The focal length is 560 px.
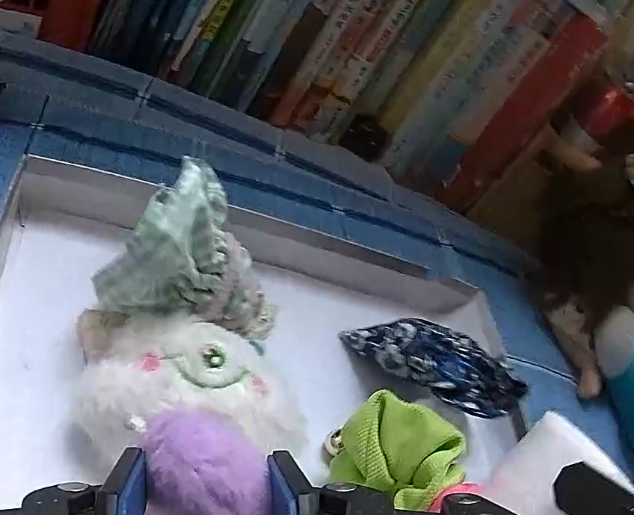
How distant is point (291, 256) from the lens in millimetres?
323

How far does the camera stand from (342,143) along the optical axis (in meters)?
0.499

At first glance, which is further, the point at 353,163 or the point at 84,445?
the point at 353,163

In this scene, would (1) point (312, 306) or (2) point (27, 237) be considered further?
(1) point (312, 306)

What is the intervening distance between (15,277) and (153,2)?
0.213 m

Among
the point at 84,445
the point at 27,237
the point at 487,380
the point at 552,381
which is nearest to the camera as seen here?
the point at 84,445

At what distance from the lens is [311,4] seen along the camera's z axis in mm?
387

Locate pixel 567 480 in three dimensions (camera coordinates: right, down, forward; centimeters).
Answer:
(9.3, 7.5, 17.5)

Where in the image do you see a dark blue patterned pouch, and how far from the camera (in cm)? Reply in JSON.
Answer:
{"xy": [428, 354], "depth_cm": 28.1}

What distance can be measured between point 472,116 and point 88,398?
42.0 centimetres

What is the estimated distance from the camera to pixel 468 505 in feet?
0.311

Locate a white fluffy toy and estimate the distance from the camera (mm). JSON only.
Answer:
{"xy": [193, 380], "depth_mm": 188}

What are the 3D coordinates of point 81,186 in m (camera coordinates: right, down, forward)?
(-0.114, -0.037, 0.257)

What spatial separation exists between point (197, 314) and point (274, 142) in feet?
0.742

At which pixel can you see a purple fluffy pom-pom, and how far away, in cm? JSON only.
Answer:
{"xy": [211, 481], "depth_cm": 12.2}

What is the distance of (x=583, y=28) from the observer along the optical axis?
415 mm

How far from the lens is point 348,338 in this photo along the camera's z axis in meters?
0.317

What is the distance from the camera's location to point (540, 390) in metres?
0.415

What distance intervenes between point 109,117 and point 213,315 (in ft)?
0.632

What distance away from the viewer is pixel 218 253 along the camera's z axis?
0.213 metres
